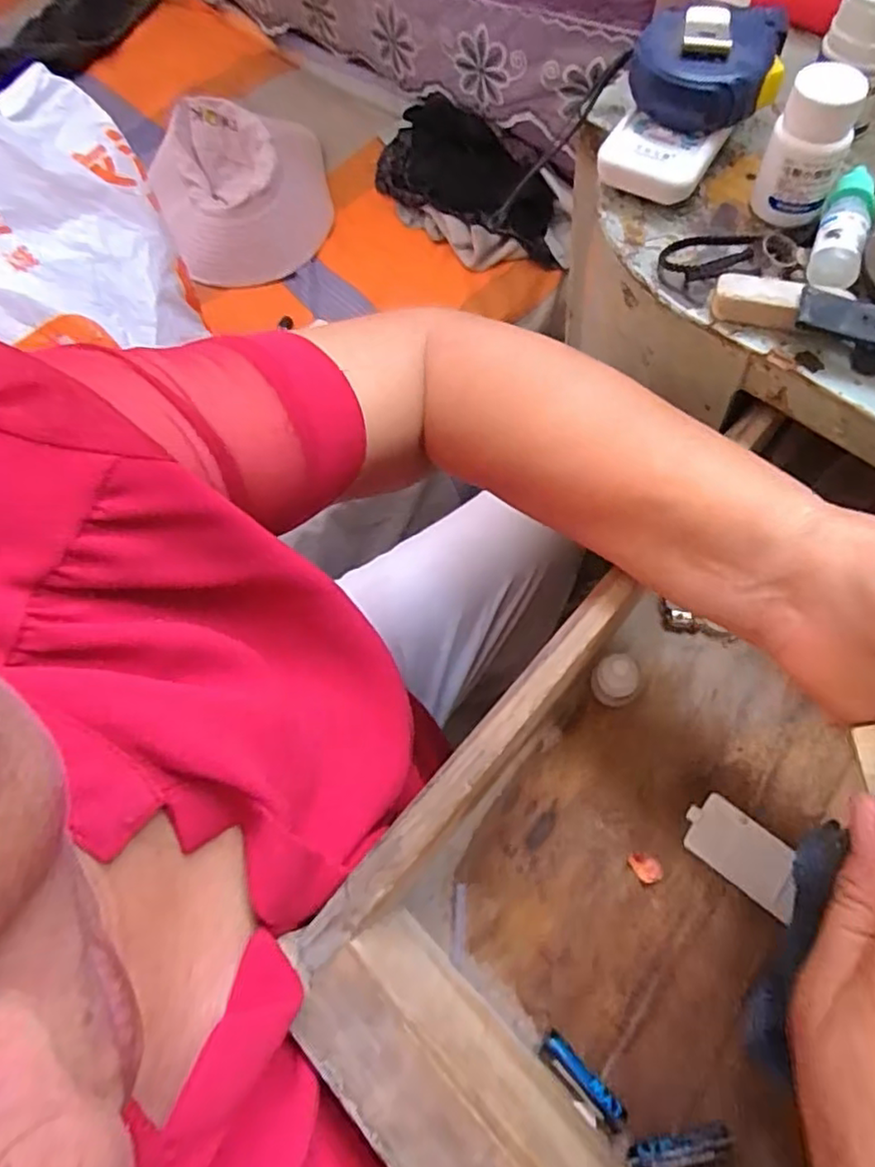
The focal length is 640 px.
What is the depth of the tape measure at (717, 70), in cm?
30.7
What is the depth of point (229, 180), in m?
0.776
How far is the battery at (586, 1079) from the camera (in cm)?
27.3
